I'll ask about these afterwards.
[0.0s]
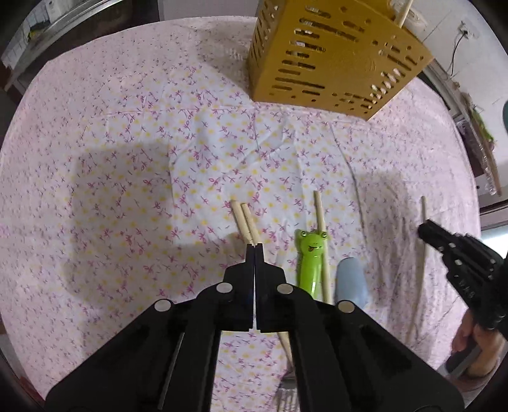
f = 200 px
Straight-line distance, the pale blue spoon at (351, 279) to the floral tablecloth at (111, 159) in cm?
23
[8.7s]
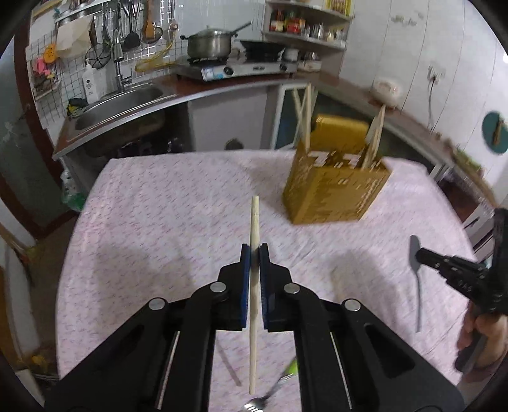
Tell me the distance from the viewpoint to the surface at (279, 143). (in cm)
145
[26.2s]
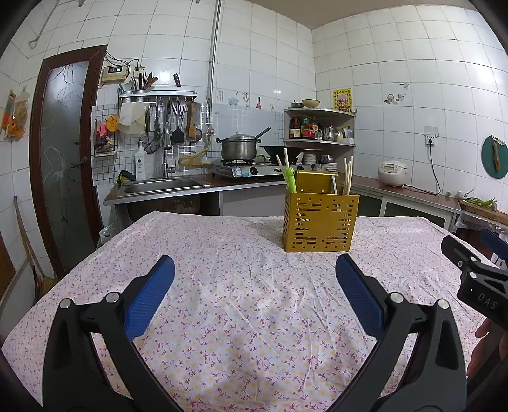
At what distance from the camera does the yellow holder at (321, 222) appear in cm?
39
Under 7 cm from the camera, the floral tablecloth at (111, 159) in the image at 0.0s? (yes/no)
No.
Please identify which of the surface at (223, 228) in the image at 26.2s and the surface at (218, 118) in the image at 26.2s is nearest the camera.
surface at (223, 228) in the image at 26.2s
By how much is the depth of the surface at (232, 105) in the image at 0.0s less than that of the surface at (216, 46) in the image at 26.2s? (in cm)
113
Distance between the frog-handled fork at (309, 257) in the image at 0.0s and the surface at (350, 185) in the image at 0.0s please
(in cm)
8
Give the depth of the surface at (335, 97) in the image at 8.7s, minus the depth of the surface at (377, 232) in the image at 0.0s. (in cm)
93
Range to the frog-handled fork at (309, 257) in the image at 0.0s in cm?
14
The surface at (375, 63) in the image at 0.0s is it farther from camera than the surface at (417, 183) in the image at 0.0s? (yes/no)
No.
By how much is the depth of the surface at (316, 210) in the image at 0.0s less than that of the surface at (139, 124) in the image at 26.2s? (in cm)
92
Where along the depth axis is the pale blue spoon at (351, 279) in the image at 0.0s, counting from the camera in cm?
15
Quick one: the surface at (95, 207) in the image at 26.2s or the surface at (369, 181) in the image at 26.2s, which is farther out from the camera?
surface at (369, 181) in the image at 26.2s
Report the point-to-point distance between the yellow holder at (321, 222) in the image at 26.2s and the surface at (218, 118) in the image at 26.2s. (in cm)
141
